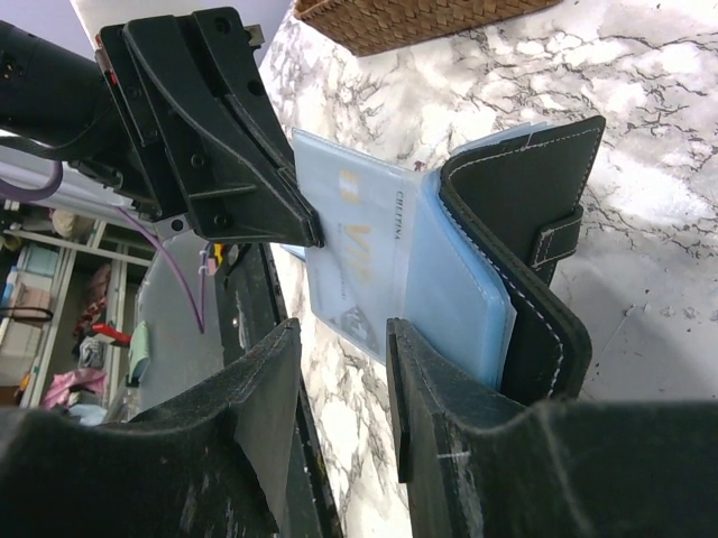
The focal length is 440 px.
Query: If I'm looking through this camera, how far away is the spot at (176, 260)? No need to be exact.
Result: Approximately 87 centimeters.
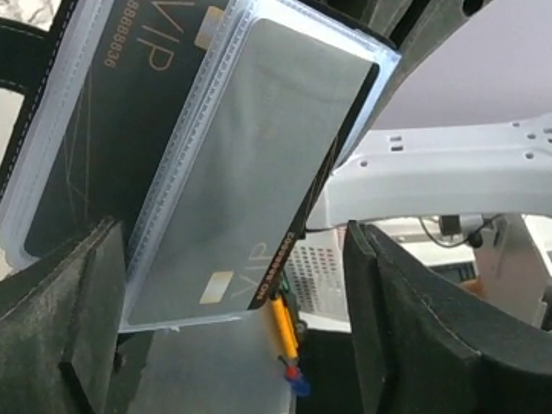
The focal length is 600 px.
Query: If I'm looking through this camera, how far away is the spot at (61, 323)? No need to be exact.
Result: Approximately 10 centimeters.
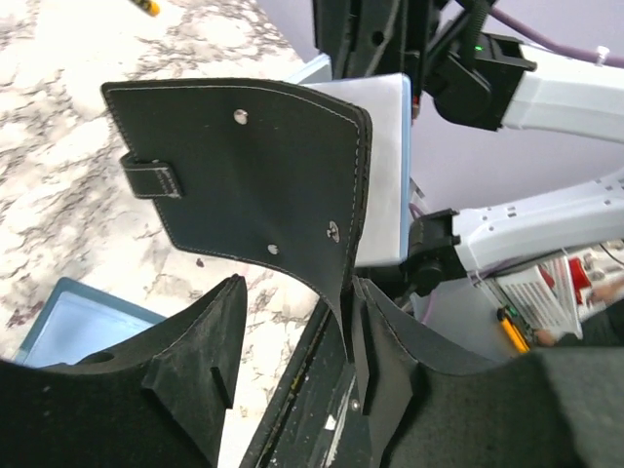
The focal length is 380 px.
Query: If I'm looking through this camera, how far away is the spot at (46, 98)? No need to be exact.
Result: Approximately 33 centimeters.
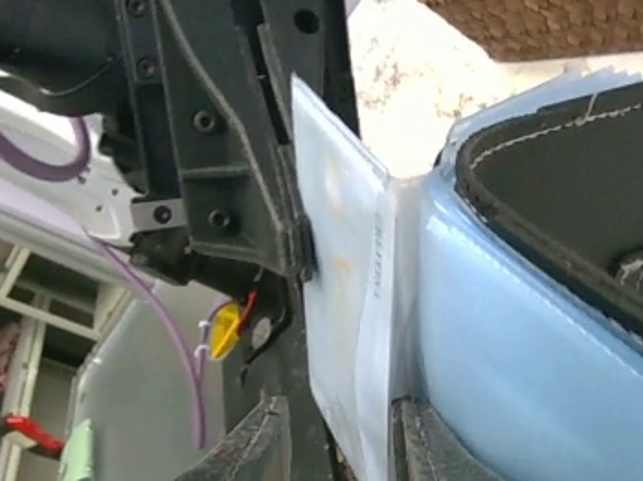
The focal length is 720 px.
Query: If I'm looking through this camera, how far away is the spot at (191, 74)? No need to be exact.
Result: Approximately 23 centimeters.
